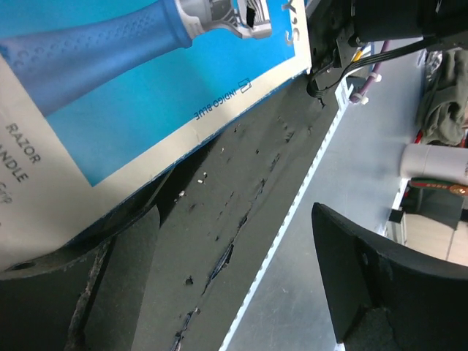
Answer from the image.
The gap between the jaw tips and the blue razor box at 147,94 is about 2.9 in.
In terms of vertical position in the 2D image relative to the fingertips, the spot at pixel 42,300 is further down.
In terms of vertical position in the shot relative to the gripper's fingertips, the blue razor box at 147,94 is further up.
